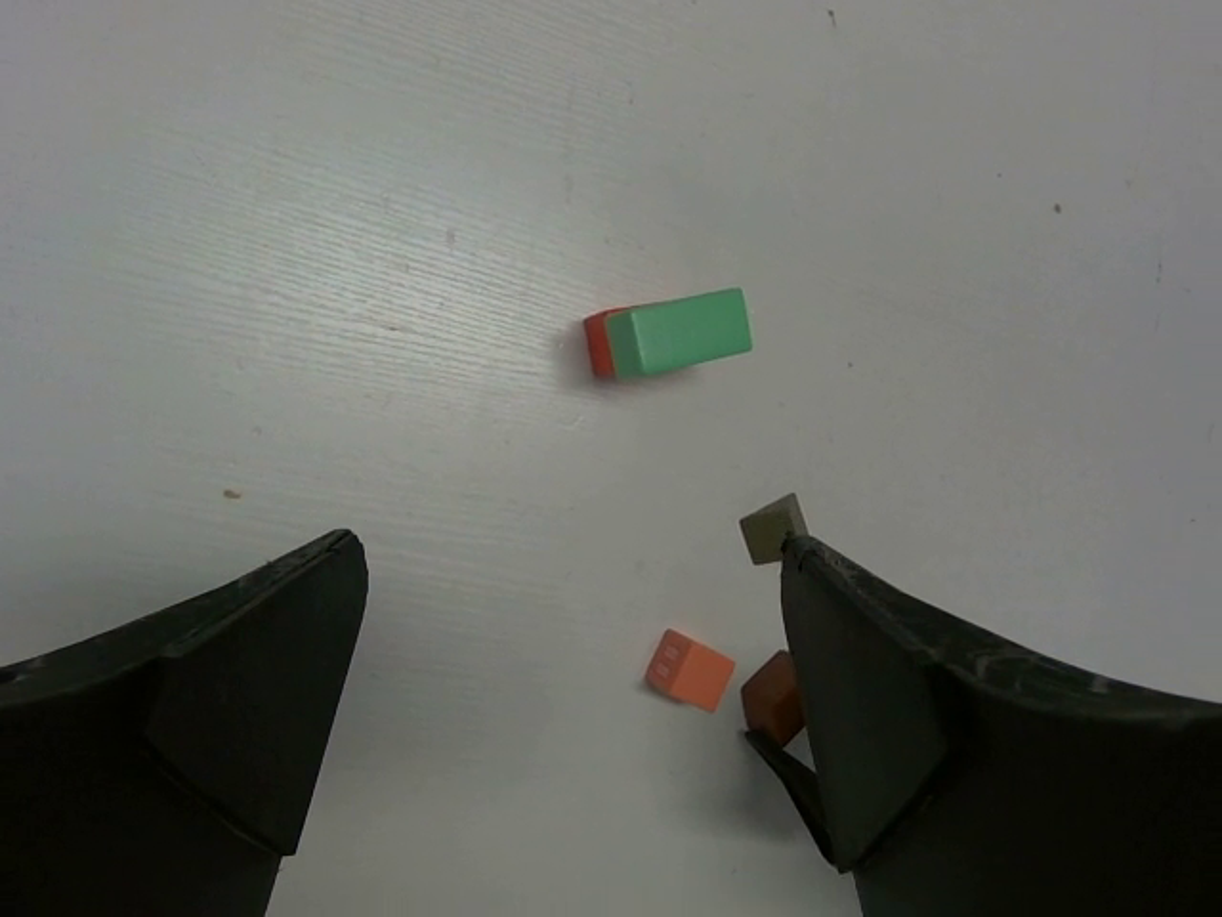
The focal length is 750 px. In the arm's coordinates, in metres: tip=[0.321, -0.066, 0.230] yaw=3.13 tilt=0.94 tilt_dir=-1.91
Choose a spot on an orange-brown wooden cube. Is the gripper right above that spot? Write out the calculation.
Orange-brown wooden cube: pixel (770, 692)
Going straight down, the gripper lands at: (400, 495)
Gap right in the picture ≈ 0.195 m
Gap up in the picture ≈ -0.111 m
Picture right, in the arm's axes = (cos(yaw), sin(yaw)) = (cos(3.13), sin(3.13)) = (-1.000, 0.012)
Picture up, in the arm's axes = (-sin(yaw), cos(yaw)) = (-0.012, -1.000)
Move = gap right · picture right + gap up · picture up = 0.195 · (-1.000, 0.012) + (-0.111) · (-0.012, -1.000) = (-0.194, 0.113) m
New position = tip + move = (0.321, -0.066) + (-0.194, 0.113) = (0.127, 0.047) m
Distance to move = √((-0.194)² + 0.113²) = 0.225 m
Lined up (within 0.02 m)? 0.225 ≥ 0.02, so no
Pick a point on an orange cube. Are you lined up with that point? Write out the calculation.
Orange cube: pixel (690, 673)
Going straight down, the gripper lands at: (400, 495)
Gap right in the picture ≈ 0.139 m
Gap up in the picture ≈ -0.091 m
Picture right, in the arm's axes = (cos(yaw), sin(yaw)) = (cos(3.13), sin(3.13)) = (-1.000, 0.012)
Picture up, in the arm's axes = (-sin(yaw), cos(yaw)) = (-0.012, -1.000)
Move = gap right · picture right + gap up · picture up = 0.139 · (-1.000, 0.012) + (-0.091) · (-0.012, -1.000) = (-0.138, 0.093) m
New position = tip + move = (0.321, -0.066) + (-0.138, 0.093) = (0.183, 0.027) m
Distance to move = √((-0.138)² + 0.093²) = 0.166 m
Lined up (within 0.02 m)? 0.166 ≥ 0.02, so no
